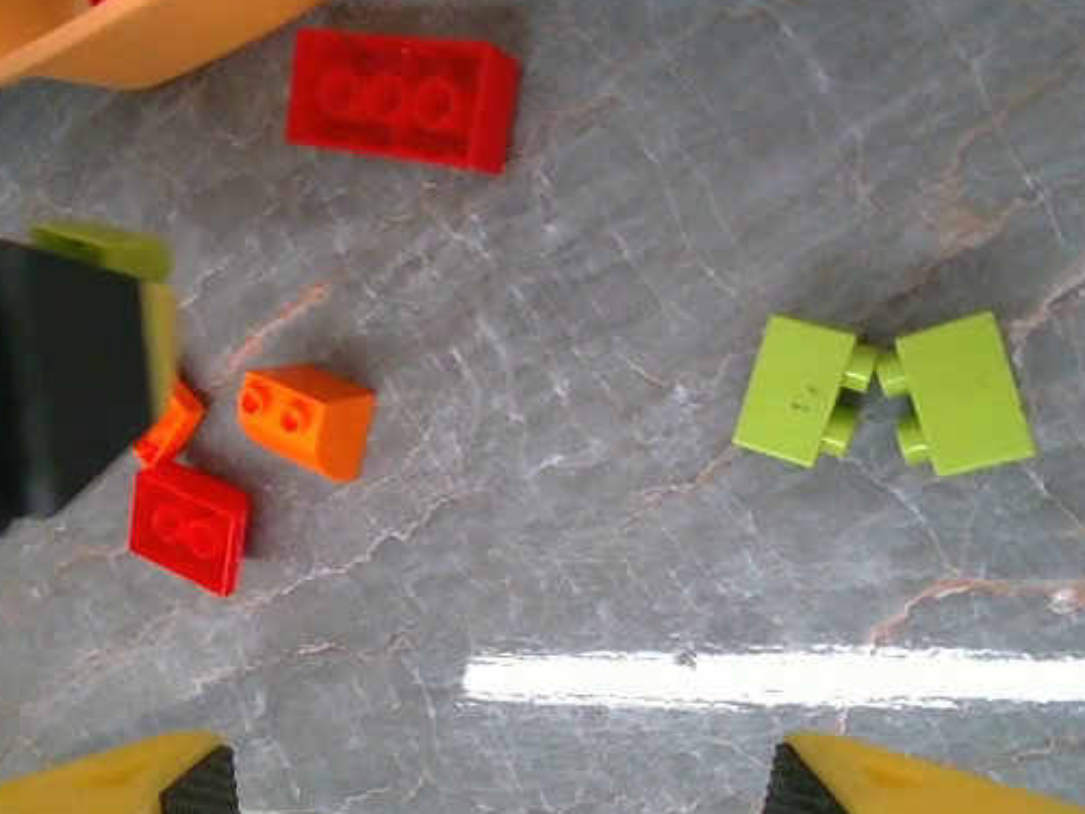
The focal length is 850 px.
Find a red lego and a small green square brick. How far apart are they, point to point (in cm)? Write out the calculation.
Red lego: at (369, 94), depth: about 23.7 cm
Small green square brick: at (808, 361), depth: about 18.9 cm
Gap across the image: about 13.2 cm
Depth gap = 23.7 - 18.9 = 4.8 cm
Distance = sqrt(gap across the image^2 + depth gap^2) = sqrt(13.2^2 + 4.8^2) = 14.0 cm
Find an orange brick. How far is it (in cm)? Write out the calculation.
Pixel: (302, 413)
Edge pixels: (241, 389), (366, 440)
Apparent size = sqrt((366 - 241)^2 + (440 - 389)^2) = 135 px
Physical size: about 4.2 cm
Distance = focal length * physical size / apparent size = 850 * 4.2 / 135 = 26.4 cm
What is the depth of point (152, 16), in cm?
22.4
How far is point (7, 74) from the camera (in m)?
0.239
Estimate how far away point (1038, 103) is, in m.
0.188
